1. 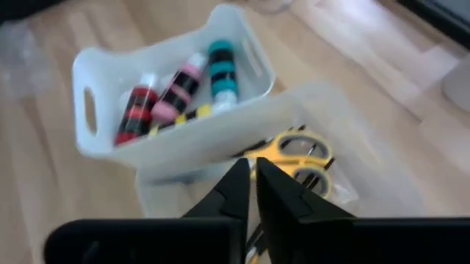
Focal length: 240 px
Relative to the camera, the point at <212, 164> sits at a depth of 281 mm.
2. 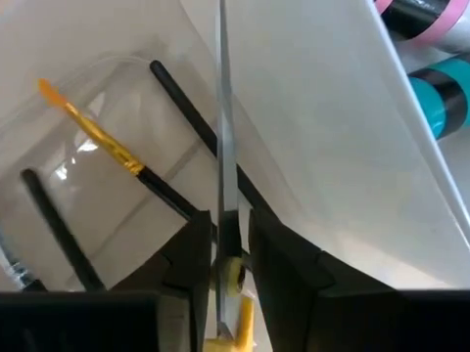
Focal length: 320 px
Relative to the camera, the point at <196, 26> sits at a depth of 130 mm.
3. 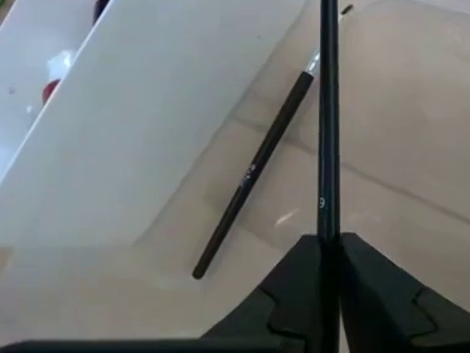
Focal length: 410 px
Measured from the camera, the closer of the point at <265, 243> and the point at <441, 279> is the point at <441, 279>.
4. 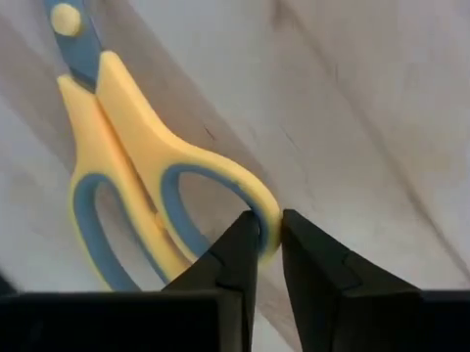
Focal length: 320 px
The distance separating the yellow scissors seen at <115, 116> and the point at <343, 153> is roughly 90 mm.
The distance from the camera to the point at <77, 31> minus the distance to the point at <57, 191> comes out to -31 mm.
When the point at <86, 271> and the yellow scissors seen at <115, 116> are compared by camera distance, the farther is the point at <86, 271>.
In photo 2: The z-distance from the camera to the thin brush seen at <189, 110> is 130 mm.
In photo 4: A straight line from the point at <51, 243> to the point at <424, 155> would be 176 mm long.
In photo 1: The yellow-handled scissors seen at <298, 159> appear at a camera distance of 243 mm.
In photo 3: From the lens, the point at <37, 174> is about 166 mm away.
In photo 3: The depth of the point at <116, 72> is 159 mm.
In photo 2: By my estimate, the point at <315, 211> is 151 mm from the camera.
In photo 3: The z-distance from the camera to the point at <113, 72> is 158 mm.
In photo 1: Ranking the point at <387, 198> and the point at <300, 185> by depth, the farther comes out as the point at <387, 198>.
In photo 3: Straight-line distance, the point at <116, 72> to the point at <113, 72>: 1 mm.
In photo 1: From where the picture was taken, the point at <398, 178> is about 262 mm away.
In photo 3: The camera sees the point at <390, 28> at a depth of 172 mm.
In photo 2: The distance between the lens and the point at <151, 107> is 126 mm.
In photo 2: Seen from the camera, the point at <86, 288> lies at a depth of 117 mm.
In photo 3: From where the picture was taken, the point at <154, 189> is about 211 mm away.
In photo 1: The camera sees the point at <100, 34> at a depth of 392 mm.
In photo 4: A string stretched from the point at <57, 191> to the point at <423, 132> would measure 162 mm.
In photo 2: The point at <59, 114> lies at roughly 113 mm from the camera.
